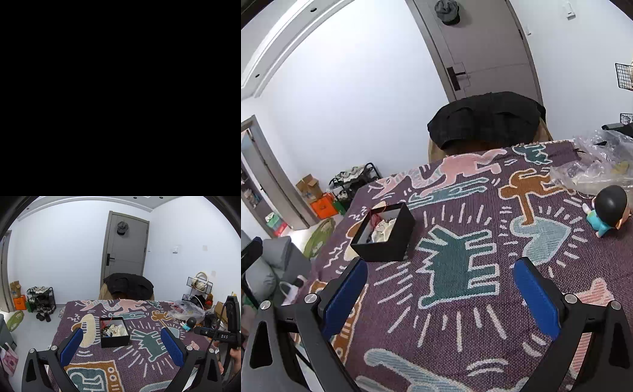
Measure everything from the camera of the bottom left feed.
Relative to the camera, the patterned purple tablecloth @ x=135, y=366 sits at a depth of 25 cm.
The estimated depth of the black jacket @ x=129, y=285 from the camera is 85 cm.
Measured from the camera, the black open box @ x=115, y=340 is 30 cm away.
In camera coordinates, the point at x=131, y=260 has a depth of 175 cm.
Given the point at x=67, y=334 and the point at x=140, y=224, the farther one from the lens is the point at x=140, y=224.
